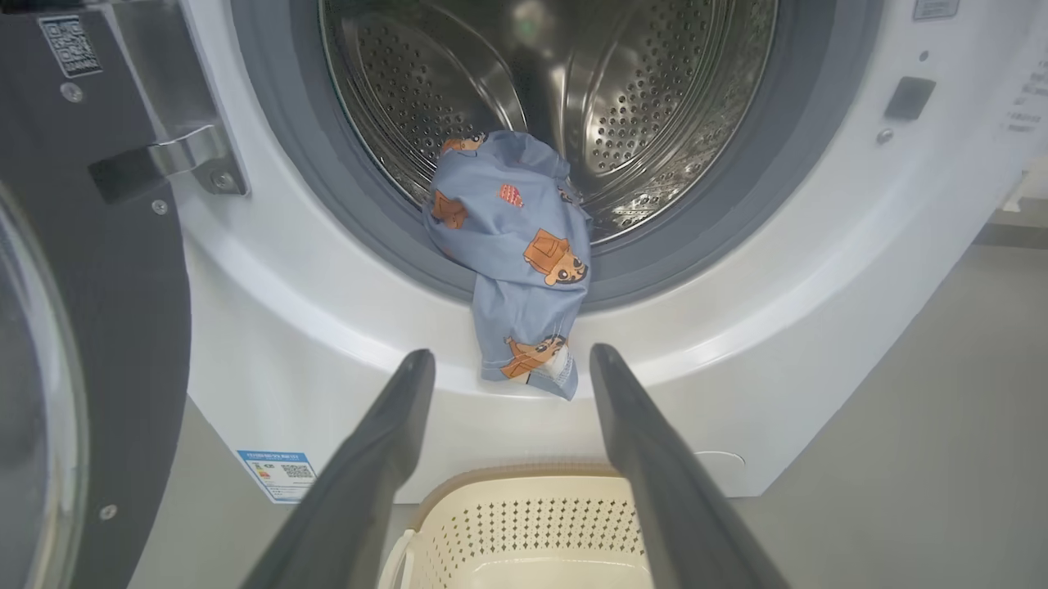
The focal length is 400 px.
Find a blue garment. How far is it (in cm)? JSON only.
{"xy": [508, 219], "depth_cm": 28.3}
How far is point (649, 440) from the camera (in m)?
0.075
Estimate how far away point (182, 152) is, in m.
0.198
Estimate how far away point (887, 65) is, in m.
0.211
